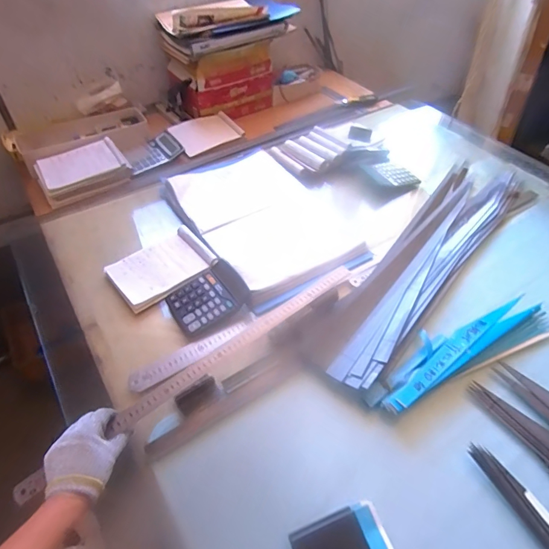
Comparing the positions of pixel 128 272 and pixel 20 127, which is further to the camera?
pixel 20 127

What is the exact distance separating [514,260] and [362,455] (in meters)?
0.59

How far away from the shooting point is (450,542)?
0.55m

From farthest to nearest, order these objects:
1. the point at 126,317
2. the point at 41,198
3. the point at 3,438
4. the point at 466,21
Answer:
the point at 466,21, the point at 3,438, the point at 41,198, the point at 126,317

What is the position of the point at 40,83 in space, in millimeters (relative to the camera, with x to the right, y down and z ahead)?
(-709, -579, 1197)

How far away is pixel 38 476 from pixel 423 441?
0.57m

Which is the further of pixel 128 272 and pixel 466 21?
pixel 466 21

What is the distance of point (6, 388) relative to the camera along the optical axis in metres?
1.51

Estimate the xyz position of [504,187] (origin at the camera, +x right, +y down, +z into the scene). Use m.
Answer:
(0.636, -0.241, 1.091)

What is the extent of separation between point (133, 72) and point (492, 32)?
1813 millimetres

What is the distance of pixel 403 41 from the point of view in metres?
2.03

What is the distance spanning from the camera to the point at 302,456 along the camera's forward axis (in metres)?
0.64

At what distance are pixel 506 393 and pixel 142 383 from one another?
62.1 cm

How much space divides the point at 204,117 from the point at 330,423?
105.2 centimetres

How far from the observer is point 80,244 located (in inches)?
35.91

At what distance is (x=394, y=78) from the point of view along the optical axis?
2.13 metres

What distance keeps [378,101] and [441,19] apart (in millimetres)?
984

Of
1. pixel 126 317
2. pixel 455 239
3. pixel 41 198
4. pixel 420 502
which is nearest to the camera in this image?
pixel 420 502

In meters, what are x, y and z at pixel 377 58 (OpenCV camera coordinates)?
(0.530, -1.108, 2.022)

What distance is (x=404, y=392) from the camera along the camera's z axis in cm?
64.2

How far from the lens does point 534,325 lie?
76.0 centimetres

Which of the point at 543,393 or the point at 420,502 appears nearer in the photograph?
the point at 420,502

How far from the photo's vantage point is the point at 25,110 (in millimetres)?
1201
